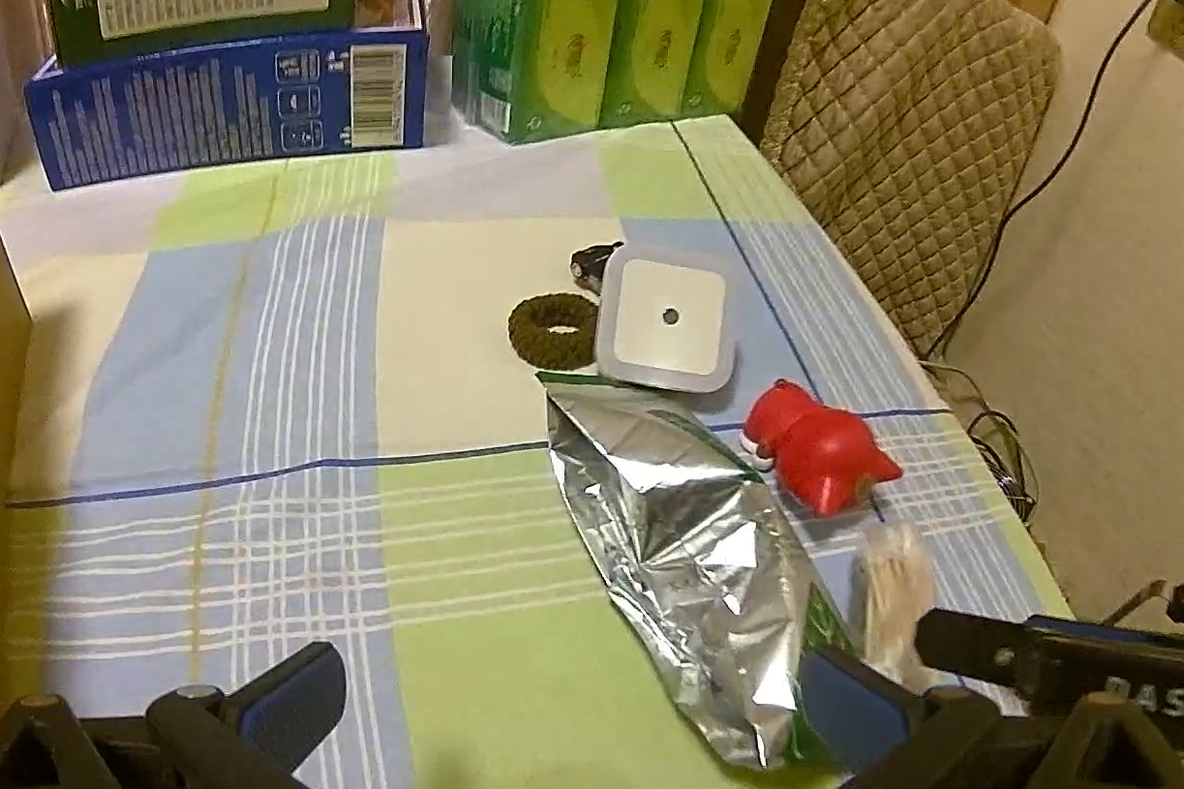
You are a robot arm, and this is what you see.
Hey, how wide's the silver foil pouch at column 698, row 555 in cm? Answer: Roughly 7.0 centimetres
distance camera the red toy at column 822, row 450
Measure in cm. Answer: Roughly 29.0 centimetres
